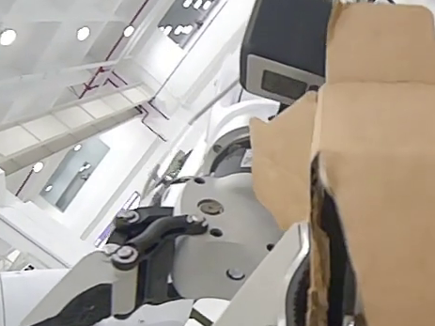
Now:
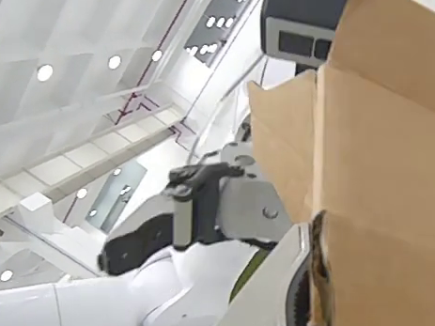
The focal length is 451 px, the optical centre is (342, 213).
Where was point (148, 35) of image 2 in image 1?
[121, 9]
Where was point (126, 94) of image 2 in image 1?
[93, 68]
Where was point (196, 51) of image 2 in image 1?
[170, 30]
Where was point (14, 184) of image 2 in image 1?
out of view
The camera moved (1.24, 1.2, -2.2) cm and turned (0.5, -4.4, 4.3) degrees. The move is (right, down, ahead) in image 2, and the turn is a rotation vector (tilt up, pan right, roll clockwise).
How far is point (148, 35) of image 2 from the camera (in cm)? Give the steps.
In image 1: (121, 9)
Lens distortion: small
With the camera's turn undone = (121, 9) rotated by (-0.5, 4.4, -4.3) degrees = (149, 36)
Shift in x = 149 - 148 = 1 px, too small to triangulate
Estimated depth: about 662.5 cm
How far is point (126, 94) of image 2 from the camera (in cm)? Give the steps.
In image 1: (93, 68)
Lens distortion: too large to triangulate
Estimated depth: about 668.5 cm
